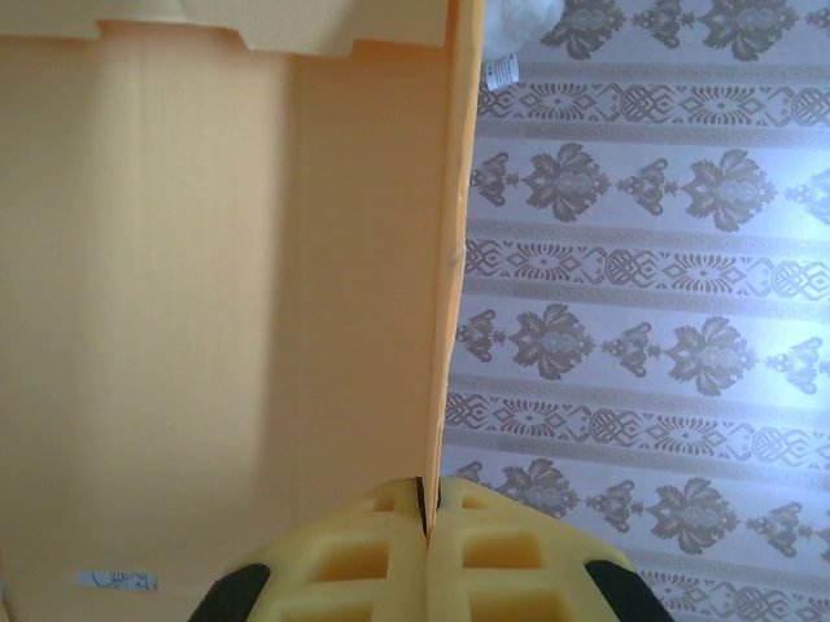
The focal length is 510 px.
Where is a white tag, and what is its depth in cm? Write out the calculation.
Pixel: (499, 71)
Edge pixels: (487, 77), (517, 67)
Span in the image = √((517 - 487)² + (77 - 67)²) = 32 px
Actual span ≈ 2.5 cm
Distance from the camera = focal length × actual span / span in the image = 510 × 2.5 / 32 = 39.8 cm
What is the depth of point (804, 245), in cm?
41.7
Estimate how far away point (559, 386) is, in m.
0.45
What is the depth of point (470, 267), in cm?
46.3
